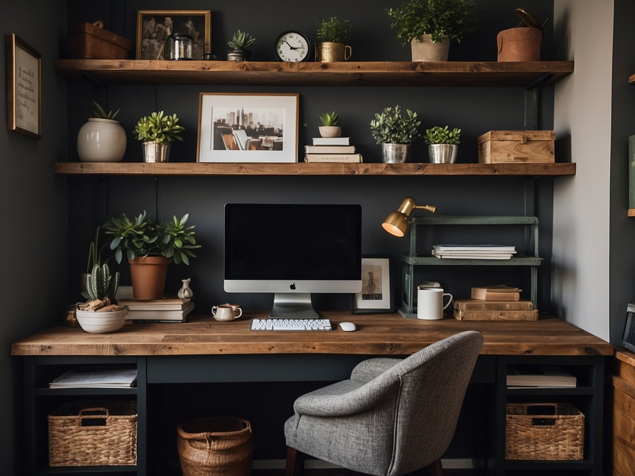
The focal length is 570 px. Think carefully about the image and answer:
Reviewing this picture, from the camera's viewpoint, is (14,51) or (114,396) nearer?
(14,51)

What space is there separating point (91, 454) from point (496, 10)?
2705mm

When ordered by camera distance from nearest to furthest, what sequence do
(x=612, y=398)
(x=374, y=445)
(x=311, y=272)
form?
(x=374, y=445) < (x=612, y=398) < (x=311, y=272)

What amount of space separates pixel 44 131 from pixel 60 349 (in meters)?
0.97

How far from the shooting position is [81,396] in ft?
8.09

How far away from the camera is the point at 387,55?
2.78m

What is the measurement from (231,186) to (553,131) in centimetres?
152

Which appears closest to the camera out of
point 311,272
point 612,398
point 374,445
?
point 374,445

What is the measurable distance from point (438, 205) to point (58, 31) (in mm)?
1964

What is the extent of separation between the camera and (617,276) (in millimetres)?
2200

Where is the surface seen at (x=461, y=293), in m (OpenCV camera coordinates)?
(0.72, 0.28, 2.83)

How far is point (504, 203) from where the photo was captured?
2817 millimetres

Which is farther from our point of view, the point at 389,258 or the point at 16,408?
the point at 389,258

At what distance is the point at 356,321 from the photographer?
8.24 ft

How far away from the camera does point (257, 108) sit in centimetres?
274

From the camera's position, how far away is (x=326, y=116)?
8.76 feet

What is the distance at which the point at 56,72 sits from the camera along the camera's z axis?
2.53m

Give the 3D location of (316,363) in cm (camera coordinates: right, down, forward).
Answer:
(0, 49, 219)

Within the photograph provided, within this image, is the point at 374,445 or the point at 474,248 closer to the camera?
the point at 374,445

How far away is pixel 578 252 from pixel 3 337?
2.37 meters

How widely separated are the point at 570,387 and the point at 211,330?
1.45 meters

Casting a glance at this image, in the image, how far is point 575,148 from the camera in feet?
8.30

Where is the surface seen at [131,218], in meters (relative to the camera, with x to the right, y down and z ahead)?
(-0.91, -0.09, 2.77)
